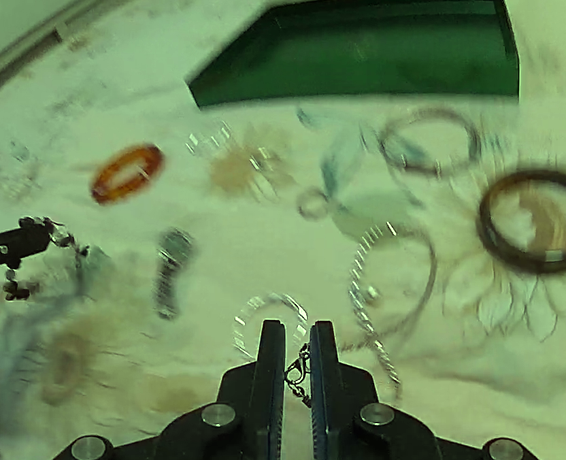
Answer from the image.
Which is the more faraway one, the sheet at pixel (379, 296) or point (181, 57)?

Point (181, 57).

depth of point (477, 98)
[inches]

Approx. 11.3 inches.

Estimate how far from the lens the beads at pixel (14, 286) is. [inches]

Approx. 11.2 inches.

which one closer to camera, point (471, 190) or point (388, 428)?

Point (388, 428).

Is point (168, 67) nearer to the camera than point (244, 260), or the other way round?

Point (244, 260).

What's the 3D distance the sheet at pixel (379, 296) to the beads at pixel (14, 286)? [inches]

Approx. 10.8 inches.

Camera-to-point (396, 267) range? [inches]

Approx. 8.2 inches.

